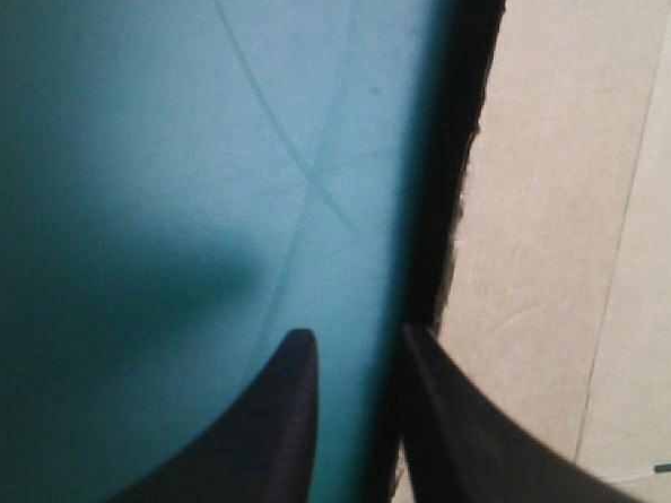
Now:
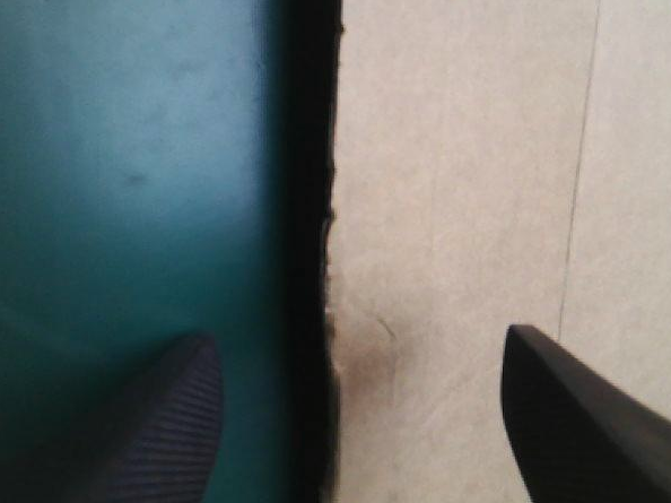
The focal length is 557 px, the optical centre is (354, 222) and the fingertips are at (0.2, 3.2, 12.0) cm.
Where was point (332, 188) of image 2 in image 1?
[481, 110]
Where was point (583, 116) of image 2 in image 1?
[640, 135]
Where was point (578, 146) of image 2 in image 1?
[635, 158]
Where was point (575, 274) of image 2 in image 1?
[622, 263]
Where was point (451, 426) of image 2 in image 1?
[520, 339]
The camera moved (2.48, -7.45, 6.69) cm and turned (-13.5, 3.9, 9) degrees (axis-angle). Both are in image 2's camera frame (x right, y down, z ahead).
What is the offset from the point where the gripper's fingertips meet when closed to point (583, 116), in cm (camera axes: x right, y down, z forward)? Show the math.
Same point in image 1: (640, 135)
Lens distortion: small
Corrected for the turn = (640, 135) rotated by (13.5, -3.9, -9) degrees = (585, -46)
Disparity in y = -46 - 116 = -162 px
Pixels from centre = -46 - 222 = -268 px
Depth = (focal length * move down - pixels from centre * move ahead) / disparity = (557 * (-7.45) - (-268) * 6.69) / (-162) = (-4149.65 - (-1792.92)) / (-162) = -2356.73 / (-162) = 14.5 cm
Right of the camera = (x - centre x) * depth / focal length = (583 - 354) * 14.5 / 557 = 6.0 cm
Down from the camera = (y - centre y) * depth / focal length = (116 - 222) * 14.5 / 557 = -2.8 cm
Offset = (right, down, depth) - fingertips = (6.0, -2.8, 14.5) - (0.2, 3.2, 12.0) = (5.8, -6.0, 2.5) cm
Would the fingertips close on that exact spot? no
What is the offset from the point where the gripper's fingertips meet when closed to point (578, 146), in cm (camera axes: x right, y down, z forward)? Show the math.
Same point in image 1: (635, 158)
Lens distortion: small
Corrected for the turn = (635, 158) rotated by (13.5, -3.9, -9) degrees = (581, -20)
Disparity in y = -20 - 146 = -166 px
Pixels from centre = -20 - 222 = -242 px
Depth = (focal length * move down - pixels from centre * move ahead) / disparity = (557 * (-7.45) - (-242) * 6.69) / (-166) = (-4149.65 - (-1618.98)) / (-166) = -2530.67 / (-166) = 15.2 cm
Right of the camera = (x - centre x) * depth / focal length = (578 - 354) * 15.2 / 557 = 6.1 cm
Down from the camera = (y - centre y) * depth / focal length = (146 - 222) * 15.2 / 557 = -2.1 cm
Offset = (right, down, depth) - fingertips = (6.1, -2.1, 15.2) - (0.2, 3.2, 12.0) = (5.9, -5.3, 3.2) cm
Would the fingertips close on that exact spot? no
